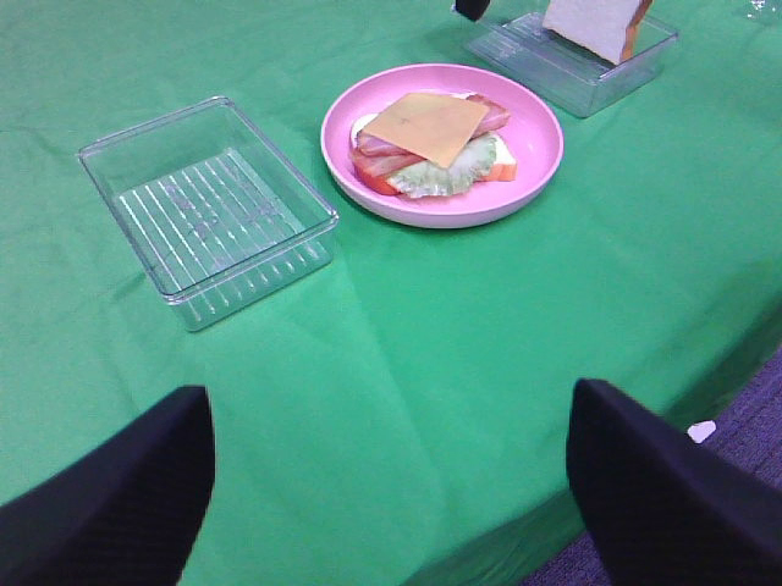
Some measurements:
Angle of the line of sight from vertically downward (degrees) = 38
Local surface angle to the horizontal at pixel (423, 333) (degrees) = 0
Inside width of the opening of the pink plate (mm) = 192
